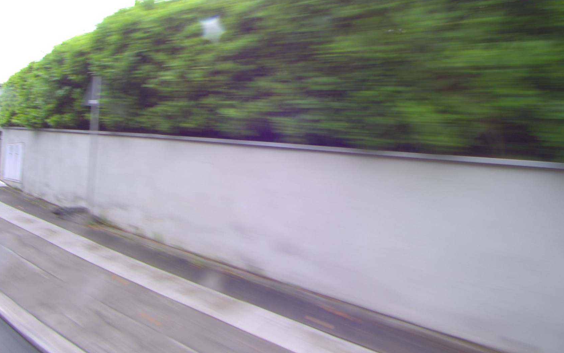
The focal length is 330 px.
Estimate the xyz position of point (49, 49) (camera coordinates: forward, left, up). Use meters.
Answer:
(7.02, 4.98, 2.60)

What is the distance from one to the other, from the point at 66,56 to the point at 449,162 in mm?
6881

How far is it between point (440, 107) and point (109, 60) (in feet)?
16.5

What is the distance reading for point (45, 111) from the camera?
7819 mm

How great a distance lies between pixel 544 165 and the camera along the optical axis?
10.3 ft

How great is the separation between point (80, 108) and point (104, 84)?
147cm

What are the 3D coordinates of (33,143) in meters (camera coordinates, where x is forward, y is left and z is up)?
(8.67, 6.57, 0.85)

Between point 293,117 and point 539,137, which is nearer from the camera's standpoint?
point 539,137

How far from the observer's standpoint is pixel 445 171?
334 centimetres

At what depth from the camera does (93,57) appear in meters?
5.75

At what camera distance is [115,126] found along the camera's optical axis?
20.0 feet

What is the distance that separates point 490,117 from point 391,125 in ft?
2.92

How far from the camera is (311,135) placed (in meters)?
4.19

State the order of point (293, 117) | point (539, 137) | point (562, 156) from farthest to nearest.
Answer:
point (293, 117) > point (539, 137) > point (562, 156)

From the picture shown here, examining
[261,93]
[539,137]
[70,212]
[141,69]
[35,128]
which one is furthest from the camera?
[35,128]

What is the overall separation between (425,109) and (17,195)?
32.6ft

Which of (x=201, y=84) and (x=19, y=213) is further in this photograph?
(x=19, y=213)

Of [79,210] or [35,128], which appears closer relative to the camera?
[79,210]

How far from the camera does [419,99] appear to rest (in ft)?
10.9

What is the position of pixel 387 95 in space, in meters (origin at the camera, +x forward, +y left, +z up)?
(3.52, -1.12, 0.83)

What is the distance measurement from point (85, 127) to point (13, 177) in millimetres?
3451

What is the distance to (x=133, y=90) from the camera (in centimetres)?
557

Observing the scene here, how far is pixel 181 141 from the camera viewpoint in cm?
522
